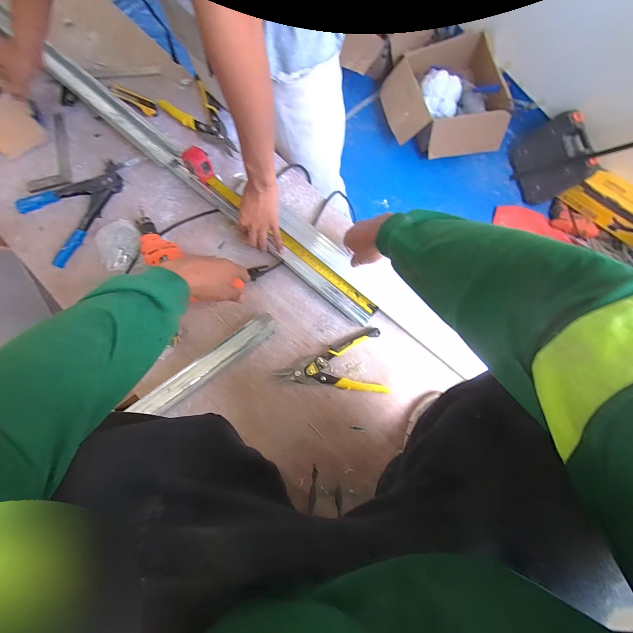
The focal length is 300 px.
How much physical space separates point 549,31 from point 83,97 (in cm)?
180.7

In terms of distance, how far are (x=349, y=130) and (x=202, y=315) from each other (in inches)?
47.66

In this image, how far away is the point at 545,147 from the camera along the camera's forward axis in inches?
49.43

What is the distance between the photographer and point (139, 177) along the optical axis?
2.287 feet

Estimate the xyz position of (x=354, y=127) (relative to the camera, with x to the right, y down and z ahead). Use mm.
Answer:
(177, -890, 1397)

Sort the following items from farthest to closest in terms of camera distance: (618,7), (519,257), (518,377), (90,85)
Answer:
(618,7), (90,85), (519,257), (518,377)

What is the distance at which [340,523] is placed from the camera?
28.2 cm

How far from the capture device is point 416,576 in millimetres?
219

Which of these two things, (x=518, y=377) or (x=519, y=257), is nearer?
(x=518, y=377)

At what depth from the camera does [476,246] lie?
0.933 feet

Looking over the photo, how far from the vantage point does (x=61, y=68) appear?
26.46 inches

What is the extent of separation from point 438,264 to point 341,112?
0.522 meters

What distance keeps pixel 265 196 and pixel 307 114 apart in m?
0.196

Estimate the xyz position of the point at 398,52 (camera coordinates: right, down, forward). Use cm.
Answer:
(36.1, -116.7, 130.8)

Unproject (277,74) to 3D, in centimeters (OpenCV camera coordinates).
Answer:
(-6.7, -42.4, 51.9)

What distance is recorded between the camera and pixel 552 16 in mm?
1252

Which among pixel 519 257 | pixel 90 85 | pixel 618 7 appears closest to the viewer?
pixel 519 257

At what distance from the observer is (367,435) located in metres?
0.615

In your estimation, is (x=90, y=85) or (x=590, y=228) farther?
(x=590, y=228)

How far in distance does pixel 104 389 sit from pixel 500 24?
2.103 meters

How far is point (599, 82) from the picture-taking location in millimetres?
1196

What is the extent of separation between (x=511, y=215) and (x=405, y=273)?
4.094 ft

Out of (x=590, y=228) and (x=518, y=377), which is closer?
(x=518, y=377)
